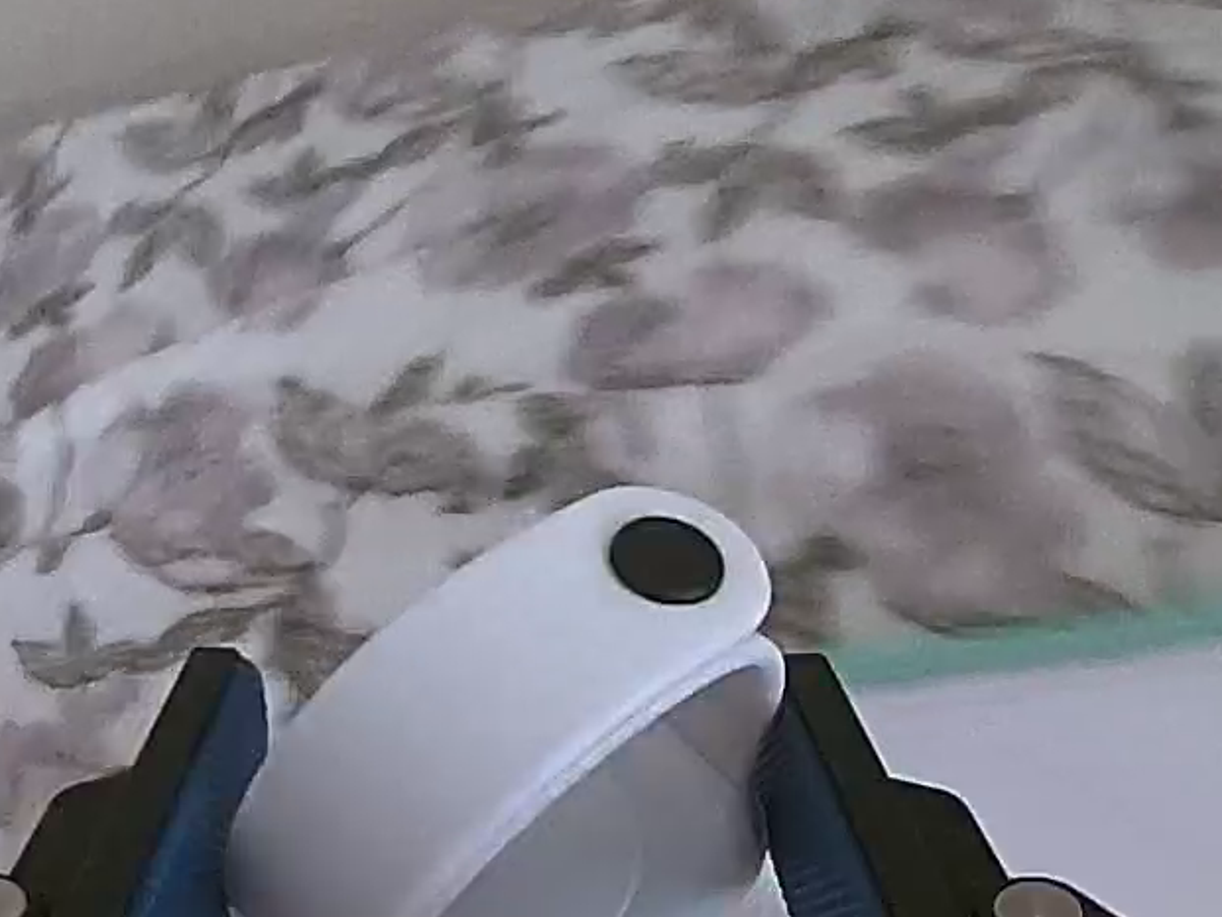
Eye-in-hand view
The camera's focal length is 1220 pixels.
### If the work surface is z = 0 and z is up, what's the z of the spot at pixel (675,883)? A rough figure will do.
Its height is 13 cm.

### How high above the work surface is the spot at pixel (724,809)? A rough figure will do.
Its height is 14 cm.

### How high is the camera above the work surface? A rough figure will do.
It's 25 cm up.

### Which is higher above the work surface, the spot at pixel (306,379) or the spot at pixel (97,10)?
The spot at pixel (97,10) is higher.

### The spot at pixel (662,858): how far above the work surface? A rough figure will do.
It's 13 cm up.

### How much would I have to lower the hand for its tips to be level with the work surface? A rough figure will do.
The tips are 13 cm up.

